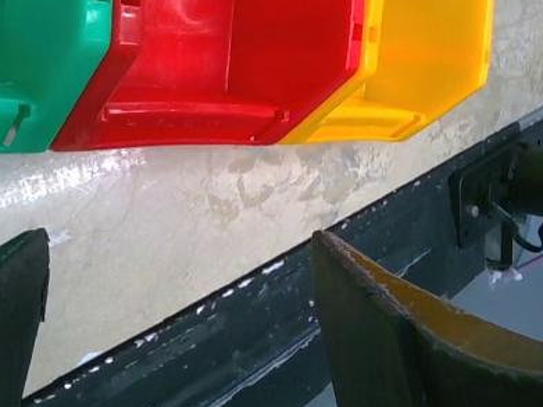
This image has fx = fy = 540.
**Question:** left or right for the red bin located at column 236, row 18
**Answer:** right

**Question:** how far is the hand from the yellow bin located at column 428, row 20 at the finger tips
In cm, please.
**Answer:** about 25 centimetres

